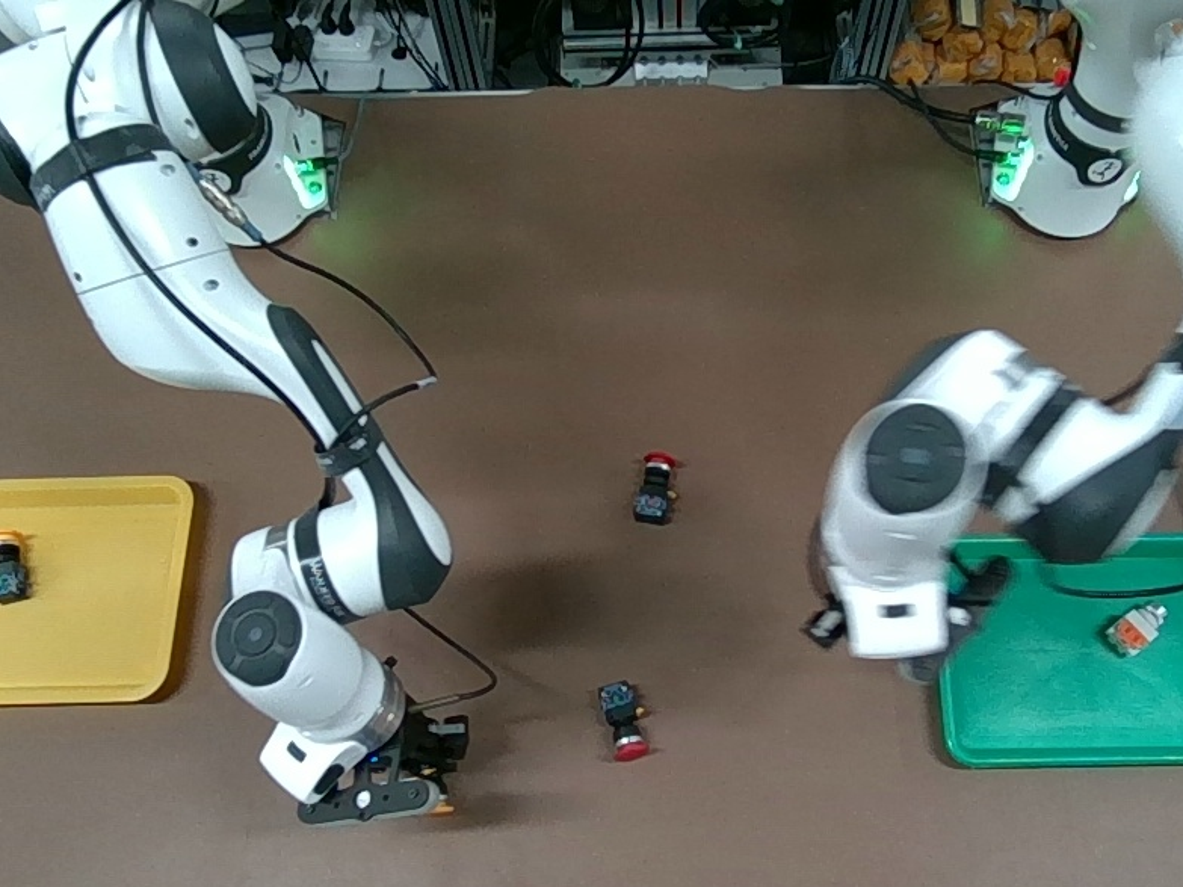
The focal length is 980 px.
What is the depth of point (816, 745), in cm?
104.8
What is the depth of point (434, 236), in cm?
128.3
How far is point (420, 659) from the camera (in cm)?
109.1
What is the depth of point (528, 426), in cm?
118.7
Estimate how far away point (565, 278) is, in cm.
125.0
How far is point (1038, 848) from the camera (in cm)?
100.4
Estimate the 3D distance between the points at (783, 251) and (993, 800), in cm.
71.0
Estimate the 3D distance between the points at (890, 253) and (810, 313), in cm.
14.2
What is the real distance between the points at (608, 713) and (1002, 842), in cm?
42.7
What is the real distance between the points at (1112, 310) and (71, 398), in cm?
129.1
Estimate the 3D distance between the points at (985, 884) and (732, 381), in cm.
62.7
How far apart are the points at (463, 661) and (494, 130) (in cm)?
73.5
